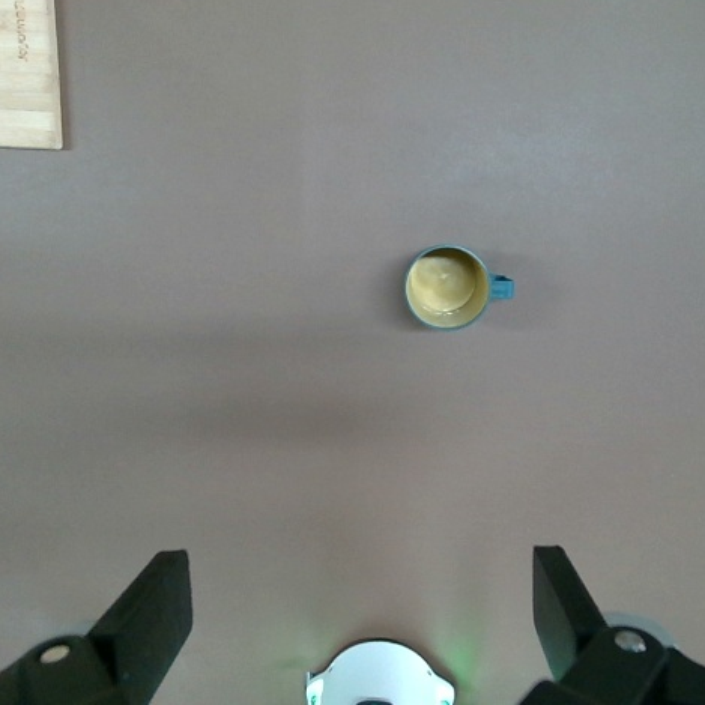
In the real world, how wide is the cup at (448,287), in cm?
About 9.2 cm
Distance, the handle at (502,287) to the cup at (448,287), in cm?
About 6.0 cm
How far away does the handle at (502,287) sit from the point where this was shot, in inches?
About 24.1 in
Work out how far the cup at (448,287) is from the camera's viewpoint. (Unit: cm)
About 63.7 cm
